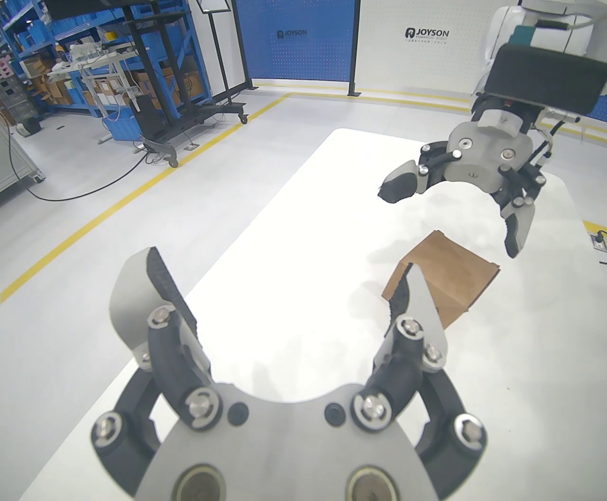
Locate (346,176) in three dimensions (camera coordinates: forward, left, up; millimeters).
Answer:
(515, -128, 179)

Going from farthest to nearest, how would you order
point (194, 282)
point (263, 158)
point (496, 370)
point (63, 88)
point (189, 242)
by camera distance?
point (63, 88) → point (263, 158) → point (189, 242) → point (194, 282) → point (496, 370)

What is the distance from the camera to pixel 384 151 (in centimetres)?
58.2

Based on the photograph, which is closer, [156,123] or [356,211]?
[356,211]

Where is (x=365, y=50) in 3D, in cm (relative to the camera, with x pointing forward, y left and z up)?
(234.8, -82.7, 222.6)

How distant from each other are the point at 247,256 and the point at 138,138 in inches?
104.71

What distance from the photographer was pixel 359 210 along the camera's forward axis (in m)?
0.436

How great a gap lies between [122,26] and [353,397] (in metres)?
3.491

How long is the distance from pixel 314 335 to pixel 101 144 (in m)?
3.324

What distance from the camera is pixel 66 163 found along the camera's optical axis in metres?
2.203

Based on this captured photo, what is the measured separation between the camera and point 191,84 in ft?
8.070

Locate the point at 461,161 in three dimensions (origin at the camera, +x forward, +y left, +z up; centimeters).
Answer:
(21.2, -16.6, 9.1)

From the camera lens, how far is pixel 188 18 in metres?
2.159

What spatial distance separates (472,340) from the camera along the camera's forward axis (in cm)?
27.0

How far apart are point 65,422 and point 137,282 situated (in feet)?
3.865

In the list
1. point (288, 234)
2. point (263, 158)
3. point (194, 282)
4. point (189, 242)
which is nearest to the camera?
point (288, 234)

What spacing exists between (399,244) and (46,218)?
2347 mm

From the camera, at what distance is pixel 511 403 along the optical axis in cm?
22.2

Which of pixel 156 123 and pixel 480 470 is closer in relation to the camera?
pixel 480 470

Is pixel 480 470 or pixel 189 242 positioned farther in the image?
pixel 189 242

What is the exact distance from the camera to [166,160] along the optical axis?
6.074 feet

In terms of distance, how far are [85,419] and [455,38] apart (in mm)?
3302

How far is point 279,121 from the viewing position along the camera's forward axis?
2.335 meters
